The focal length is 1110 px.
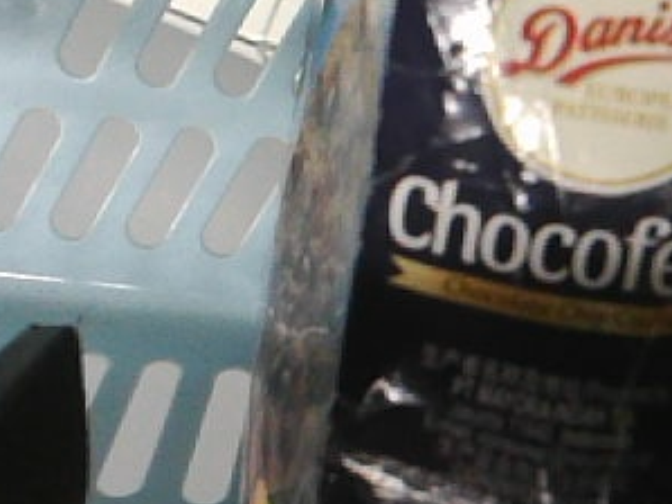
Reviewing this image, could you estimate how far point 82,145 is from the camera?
0.255 m

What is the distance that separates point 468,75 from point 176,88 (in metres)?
0.170

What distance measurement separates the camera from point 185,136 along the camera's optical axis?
254mm

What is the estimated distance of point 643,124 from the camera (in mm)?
90

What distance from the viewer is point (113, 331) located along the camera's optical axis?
26.3 centimetres

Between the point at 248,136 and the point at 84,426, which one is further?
the point at 248,136

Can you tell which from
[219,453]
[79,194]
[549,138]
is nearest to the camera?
[549,138]

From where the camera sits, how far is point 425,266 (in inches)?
3.73

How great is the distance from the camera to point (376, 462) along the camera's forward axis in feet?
0.332

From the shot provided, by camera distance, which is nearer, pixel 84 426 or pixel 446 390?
pixel 446 390

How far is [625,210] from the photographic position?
3.64 inches

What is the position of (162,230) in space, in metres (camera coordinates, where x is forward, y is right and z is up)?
(0.262, -0.040, 0.005)

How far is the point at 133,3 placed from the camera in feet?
0.801

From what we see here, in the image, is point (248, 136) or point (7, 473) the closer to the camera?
point (7, 473)

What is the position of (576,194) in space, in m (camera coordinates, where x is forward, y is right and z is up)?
(0.092, 0.020, 0.005)

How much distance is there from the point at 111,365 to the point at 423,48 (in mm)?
184

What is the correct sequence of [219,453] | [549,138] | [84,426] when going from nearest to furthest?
[549,138]
[84,426]
[219,453]

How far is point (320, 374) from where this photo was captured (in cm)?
10.7

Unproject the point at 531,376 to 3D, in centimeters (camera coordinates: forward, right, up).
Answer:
(9.7, 1.7, -1.1)

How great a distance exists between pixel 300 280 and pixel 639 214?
5.6cm

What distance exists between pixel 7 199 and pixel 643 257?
195mm

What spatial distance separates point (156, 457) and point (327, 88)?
12.7cm
